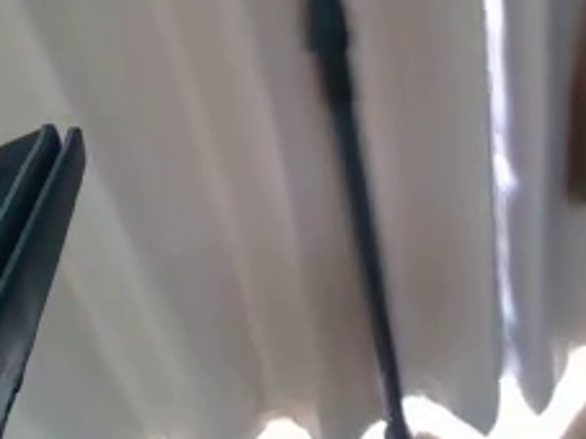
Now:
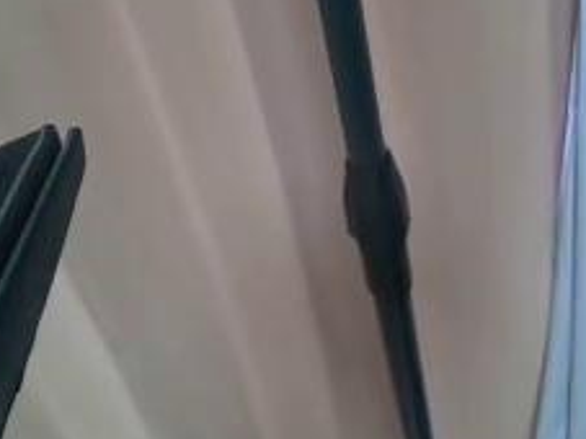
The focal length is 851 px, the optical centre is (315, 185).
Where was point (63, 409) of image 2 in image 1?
[71, 263]
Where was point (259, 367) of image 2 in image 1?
[242, 230]
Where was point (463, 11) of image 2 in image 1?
out of view
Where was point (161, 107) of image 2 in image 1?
out of view
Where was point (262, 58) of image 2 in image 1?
out of view
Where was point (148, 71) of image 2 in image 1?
out of view
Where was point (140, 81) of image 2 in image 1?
out of view
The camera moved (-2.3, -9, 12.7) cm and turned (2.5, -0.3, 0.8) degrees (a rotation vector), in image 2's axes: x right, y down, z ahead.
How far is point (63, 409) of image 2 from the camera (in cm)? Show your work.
Same point in image 1: (71, 263)
Lens distortion: small
Without the rotation = (71, 263) rotated by (-2.5, 0.3, -0.8) degrees = (76, 304)
Shift in y = 304 − 409 = -105 px
Pixels from centre = 304 − 185 = 119 px
Depth = (focal length × move down − pixels from centre × move ahead) ÷ shift = (851 × (-9) − 119 × 12.7) ÷ (-105) = (-7659 − 1511.3) ÷ (-105) = -9170.3 ÷ (-105) = 87.3 cm
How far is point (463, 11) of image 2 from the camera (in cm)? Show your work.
Same point in image 1: out of view, so can't triangulate
Estimated depth ≈ 60.0 cm
